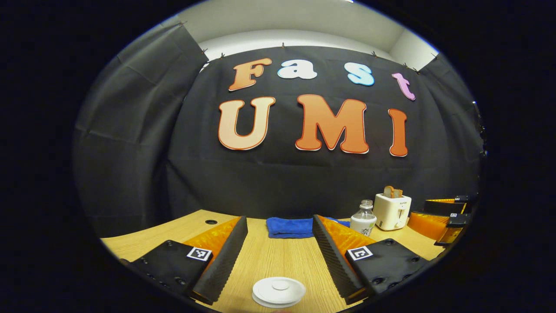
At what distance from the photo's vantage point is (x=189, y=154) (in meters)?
0.67

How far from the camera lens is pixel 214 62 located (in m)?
0.75

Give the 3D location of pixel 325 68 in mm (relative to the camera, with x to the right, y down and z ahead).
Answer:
(289, -626, 638)

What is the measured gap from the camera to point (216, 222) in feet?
1.68

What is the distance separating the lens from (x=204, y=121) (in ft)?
2.24

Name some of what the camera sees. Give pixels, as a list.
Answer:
- teacup lid (279, 290)
- water bottle (363, 217)

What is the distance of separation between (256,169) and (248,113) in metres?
0.33

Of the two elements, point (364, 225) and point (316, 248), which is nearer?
point (364, 225)

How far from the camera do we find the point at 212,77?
72.5 cm

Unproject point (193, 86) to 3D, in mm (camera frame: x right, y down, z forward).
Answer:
(-594, -580, 719)

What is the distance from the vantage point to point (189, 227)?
1.314ft

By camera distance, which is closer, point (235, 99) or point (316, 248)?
point (316, 248)

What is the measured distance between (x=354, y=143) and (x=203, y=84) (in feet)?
3.31

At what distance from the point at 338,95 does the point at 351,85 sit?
0.13 meters

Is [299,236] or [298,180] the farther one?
[298,180]

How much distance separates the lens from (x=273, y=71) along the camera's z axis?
680 mm

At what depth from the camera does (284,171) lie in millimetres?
622

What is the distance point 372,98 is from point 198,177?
108.4cm
